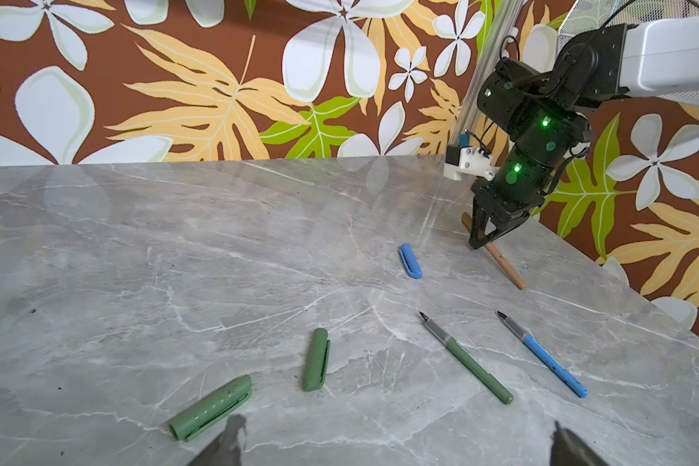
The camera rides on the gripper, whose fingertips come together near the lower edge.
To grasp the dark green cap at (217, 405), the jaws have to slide left.
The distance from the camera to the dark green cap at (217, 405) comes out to 25 centimeters.
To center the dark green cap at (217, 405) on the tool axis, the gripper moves 13 centimeters to the left and 12 centimeters down.
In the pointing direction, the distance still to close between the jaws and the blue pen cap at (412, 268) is 33 centimeters.
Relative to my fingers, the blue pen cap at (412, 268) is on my right.
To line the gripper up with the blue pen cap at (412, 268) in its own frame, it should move 3 centimeters to the right and 13 centimeters down.
